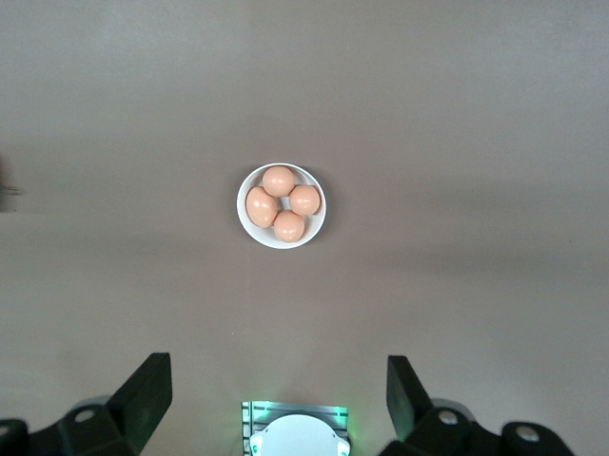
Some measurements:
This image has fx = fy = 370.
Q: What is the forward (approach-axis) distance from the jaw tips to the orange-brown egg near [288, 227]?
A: The remaining forward travel before the fingers are even with the orange-brown egg near [288, 227] is 33.5 cm.
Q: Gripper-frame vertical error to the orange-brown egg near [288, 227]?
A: Aligning the fingers with the orange-brown egg near [288, 227], as seen in the wrist camera, takes a vertical move of 2.4 cm up.
